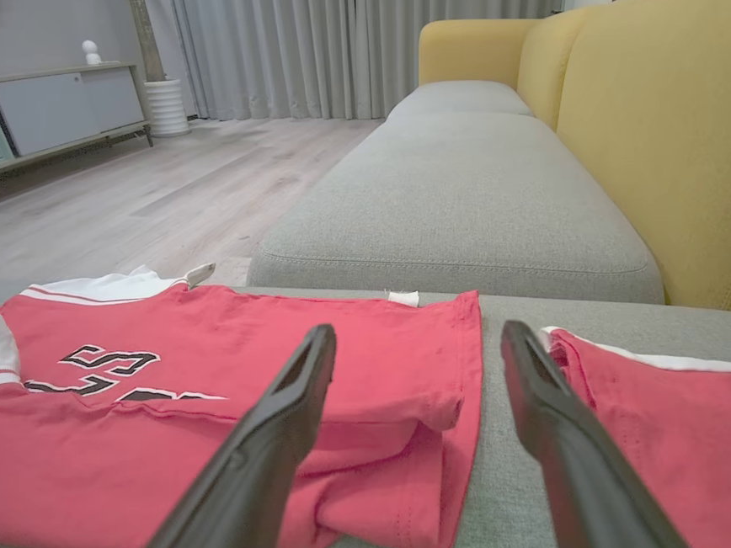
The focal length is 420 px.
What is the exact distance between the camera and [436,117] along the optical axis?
4.031 feet

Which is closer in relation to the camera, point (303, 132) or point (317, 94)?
point (303, 132)

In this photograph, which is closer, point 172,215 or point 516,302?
point 516,302

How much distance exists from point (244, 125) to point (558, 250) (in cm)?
343.9

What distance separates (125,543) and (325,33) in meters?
3.71

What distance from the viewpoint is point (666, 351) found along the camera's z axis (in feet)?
0.92

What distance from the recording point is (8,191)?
215.6 centimetres

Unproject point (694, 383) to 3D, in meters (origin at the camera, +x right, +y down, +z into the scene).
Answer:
(0.181, 0.060, 0.204)

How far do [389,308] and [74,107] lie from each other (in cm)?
262.8

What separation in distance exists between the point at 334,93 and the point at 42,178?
208.4 centimetres

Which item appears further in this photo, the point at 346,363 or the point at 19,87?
the point at 19,87

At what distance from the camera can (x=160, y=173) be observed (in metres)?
2.27

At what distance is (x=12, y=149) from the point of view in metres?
2.03

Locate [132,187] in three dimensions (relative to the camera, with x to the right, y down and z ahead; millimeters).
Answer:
(-1083, -403, 2088)

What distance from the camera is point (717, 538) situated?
12.8 centimetres

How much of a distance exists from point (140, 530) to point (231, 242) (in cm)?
131.7

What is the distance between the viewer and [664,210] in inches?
20.90

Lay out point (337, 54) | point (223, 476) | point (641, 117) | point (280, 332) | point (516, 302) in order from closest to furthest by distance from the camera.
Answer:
1. point (223, 476)
2. point (280, 332)
3. point (516, 302)
4. point (641, 117)
5. point (337, 54)

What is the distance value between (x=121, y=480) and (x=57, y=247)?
159.2cm

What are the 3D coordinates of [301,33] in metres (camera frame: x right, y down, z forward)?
(-0.477, -1.849, 3.363)

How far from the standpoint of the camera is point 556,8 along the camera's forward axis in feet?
9.40

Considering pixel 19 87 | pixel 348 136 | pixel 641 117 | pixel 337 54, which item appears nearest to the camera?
pixel 641 117

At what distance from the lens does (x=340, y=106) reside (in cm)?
353.7
